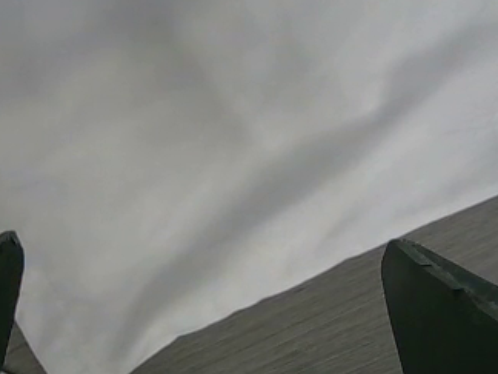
The axial distance from the jaws to the cloth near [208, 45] is 57 mm.
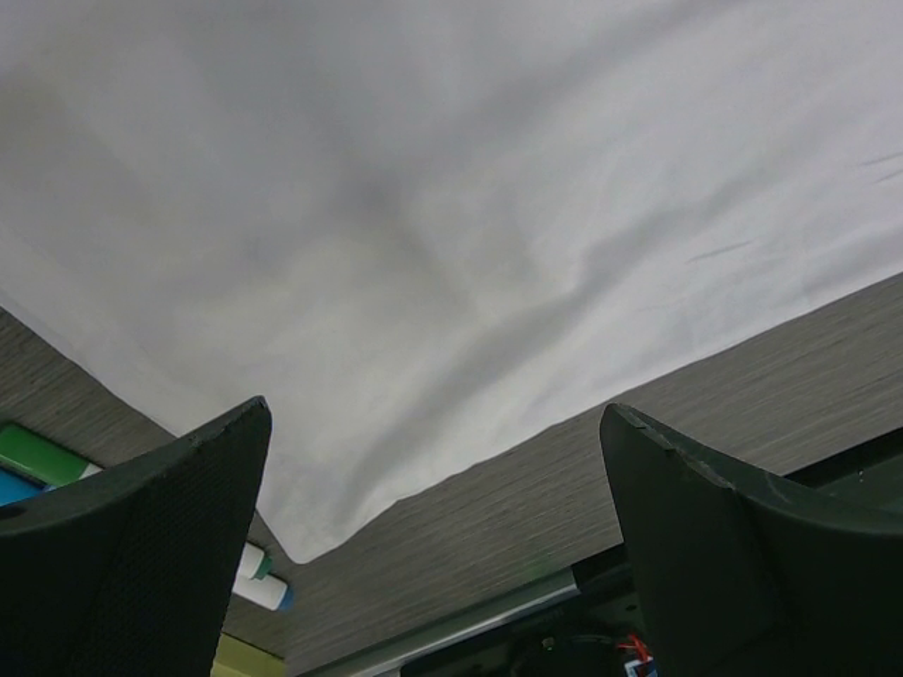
The axial distance from the jaws to the cloth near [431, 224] is 55 mm.
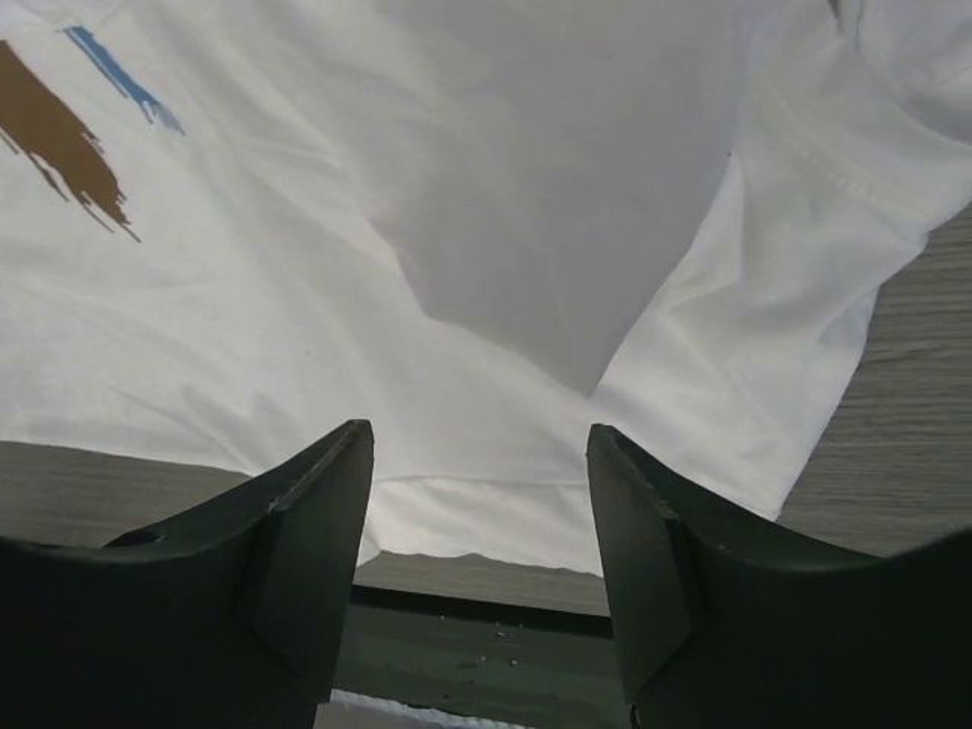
The axial distance from the jaws to the cloth near [295, 216] is 83 mm.
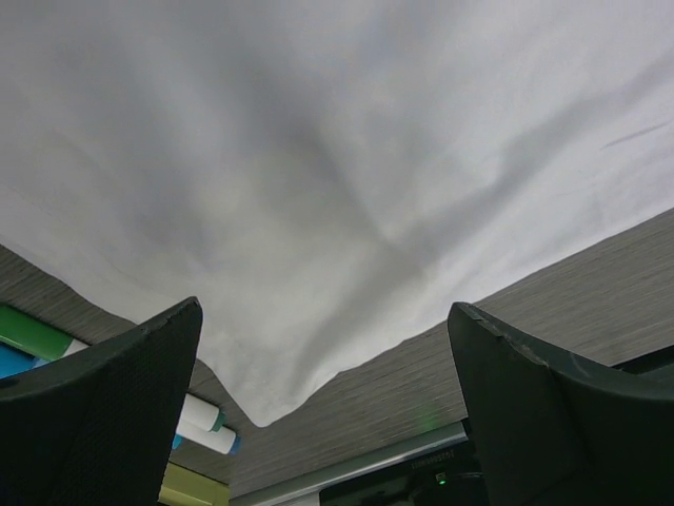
The axial distance from the jaws to the cloth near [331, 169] is 32 mm.
